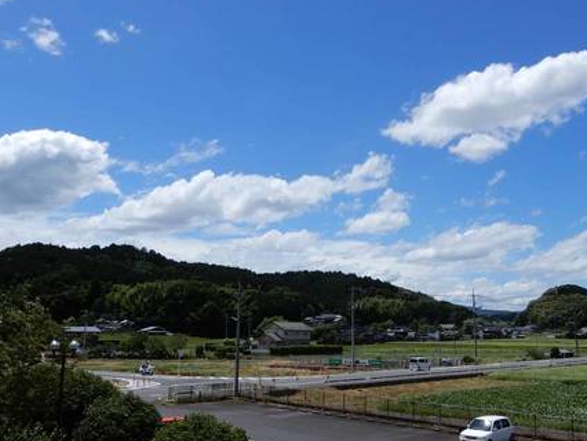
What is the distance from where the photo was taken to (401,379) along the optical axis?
62116mm

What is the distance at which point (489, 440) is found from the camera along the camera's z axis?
2917cm

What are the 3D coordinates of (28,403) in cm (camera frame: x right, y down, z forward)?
(-844, 584, 2170)

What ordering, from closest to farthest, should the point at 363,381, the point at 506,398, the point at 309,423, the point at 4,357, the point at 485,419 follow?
the point at 4,357, the point at 485,419, the point at 309,423, the point at 506,398, the point at 363,381

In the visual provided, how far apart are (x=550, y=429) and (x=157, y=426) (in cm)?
1924

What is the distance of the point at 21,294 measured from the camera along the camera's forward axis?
2417 centimetres

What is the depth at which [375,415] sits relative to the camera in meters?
38.4

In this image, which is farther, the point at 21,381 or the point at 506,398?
the point at 506,398

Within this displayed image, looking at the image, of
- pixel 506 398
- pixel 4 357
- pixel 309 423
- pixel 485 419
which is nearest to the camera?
pixel 4 357

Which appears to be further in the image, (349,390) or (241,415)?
(349,390)

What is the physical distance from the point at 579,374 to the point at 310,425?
4307cm

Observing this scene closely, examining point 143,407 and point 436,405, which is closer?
point 143,407

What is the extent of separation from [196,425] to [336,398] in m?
29.6

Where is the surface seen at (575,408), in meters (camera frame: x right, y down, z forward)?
(17.35, 11.59, 40.27)

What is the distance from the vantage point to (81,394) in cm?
2284

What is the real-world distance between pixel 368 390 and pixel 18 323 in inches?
1479

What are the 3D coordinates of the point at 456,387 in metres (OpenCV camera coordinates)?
(14.07, 14.44, 56.90)

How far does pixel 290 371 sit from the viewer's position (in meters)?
77.0

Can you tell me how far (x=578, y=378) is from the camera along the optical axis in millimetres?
63339

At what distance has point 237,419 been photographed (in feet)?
127

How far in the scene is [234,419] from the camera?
3882 centimetres

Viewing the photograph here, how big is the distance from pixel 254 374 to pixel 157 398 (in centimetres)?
2407

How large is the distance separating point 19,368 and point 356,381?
41984mm
